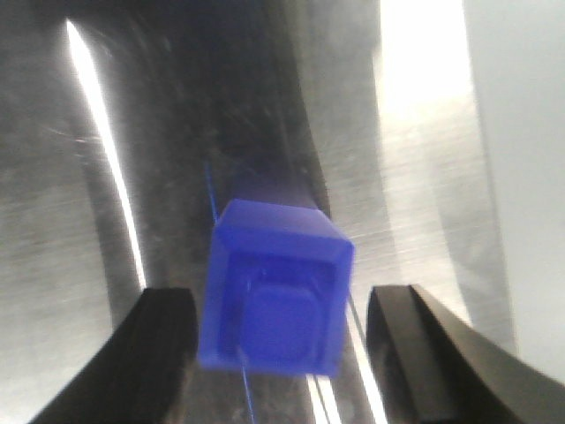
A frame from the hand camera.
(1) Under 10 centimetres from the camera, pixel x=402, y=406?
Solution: yes
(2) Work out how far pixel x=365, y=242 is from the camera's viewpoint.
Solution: about 20.9 centimetres
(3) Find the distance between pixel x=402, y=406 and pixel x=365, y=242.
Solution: about 12.9 centimetres
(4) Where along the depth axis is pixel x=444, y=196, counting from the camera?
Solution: about 20.8 centimetres
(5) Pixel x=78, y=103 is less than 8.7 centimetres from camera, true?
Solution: no
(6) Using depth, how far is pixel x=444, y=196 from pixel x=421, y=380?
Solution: about 14.1 centimetres
